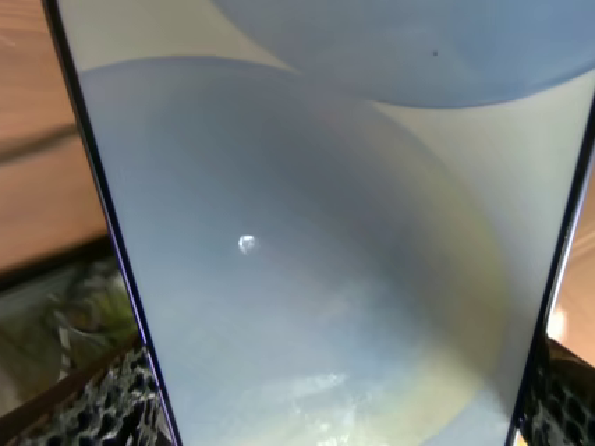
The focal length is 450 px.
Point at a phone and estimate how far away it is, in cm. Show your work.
Position in the image: (339, 95)
Edges: (101, 195), (580, 195)
Apparent span = 580 - 101 = 479 px
Actual span ≈ 7.3 cm
Depth = focal length × actual span / apparent span = 450 × 7.3 / 479 = 6.9 cm
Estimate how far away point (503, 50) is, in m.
0.059
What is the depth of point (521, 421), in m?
0.089
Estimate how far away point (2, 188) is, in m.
0.279
